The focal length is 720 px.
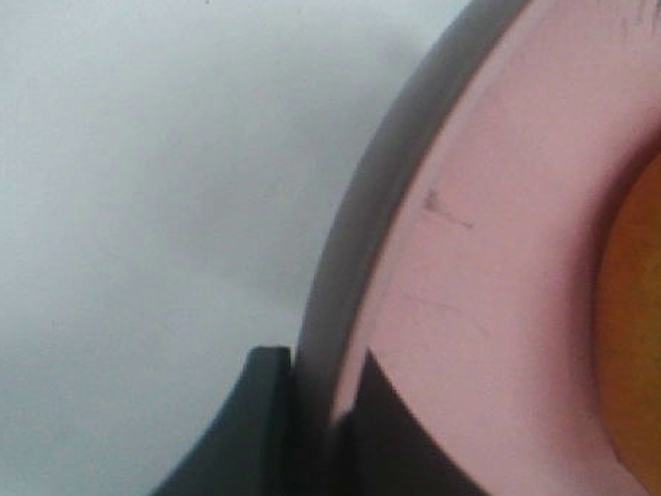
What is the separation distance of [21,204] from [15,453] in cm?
8.1

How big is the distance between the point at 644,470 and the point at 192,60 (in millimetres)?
166

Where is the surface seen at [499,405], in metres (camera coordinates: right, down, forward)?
(0.032, 0.030, 0.141)

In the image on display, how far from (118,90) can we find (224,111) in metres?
0.038

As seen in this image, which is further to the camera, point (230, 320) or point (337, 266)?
point (230, 320)

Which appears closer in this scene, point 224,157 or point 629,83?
point 629,83

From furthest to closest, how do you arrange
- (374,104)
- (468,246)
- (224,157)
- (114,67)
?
1. (374,104)
2. (224,157)
3. (114,67)
4. (468,246)

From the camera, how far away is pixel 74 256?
8.76 inches

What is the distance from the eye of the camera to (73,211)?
0.714 feet

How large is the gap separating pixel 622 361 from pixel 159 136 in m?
0.149

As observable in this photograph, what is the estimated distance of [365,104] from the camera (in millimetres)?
276

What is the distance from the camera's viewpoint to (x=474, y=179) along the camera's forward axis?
0.128 meters

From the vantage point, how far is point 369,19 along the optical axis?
10.43 inches

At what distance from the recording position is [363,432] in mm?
90

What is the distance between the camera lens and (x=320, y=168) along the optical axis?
10.70 inches

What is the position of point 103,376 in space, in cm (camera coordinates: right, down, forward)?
(-7.5, 4.2, 24.2)

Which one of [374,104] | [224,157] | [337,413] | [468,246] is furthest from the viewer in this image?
[374,104]

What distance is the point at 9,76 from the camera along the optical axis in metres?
0.195

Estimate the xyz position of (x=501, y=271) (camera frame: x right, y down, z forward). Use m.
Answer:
(0.032, 0.004, 0.136)

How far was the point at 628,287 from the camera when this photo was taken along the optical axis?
14.2 cm

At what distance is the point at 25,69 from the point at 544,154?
0.466 ft

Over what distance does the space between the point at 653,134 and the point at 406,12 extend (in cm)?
14.8

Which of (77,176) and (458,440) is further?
(77,176)
